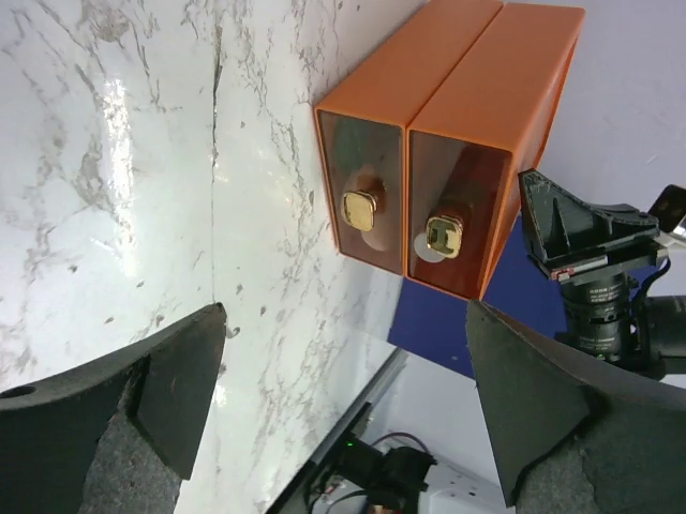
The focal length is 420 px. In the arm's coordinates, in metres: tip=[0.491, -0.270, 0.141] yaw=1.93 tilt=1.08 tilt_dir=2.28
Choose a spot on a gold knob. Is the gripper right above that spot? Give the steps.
Gold knob: at (444, 229)
Where the gripper would land: (120, 228)
Gap right in the image ≈ 0.171 m
Gap up in the image ≈ -0.054 m
Image right, in the arm's axes = (cos(yaw), sin(yaw)) = (cos(1.93), sin(1.93)) = (-0.352, 0.936)
Image up, in the arm's axes = (-sin(yaw), cos(yaw)) = (-0.936, -0.352)
Move = gap right × image right + gap up × image up = 0.171 × (-0.352, 0.936) + (-0.054) × (-0.936, -0.352) = (-0.010, 0.179) m
Target = tip + move = (0.491, -0.270) + (-0.010, 0.179) = (0.481, -0.091) m
Length of the move = √((-0.010)² + 0.179²) = 0.179 m
Lined up (within 0.02 m)? 0.179 ≥ 0.02, so no
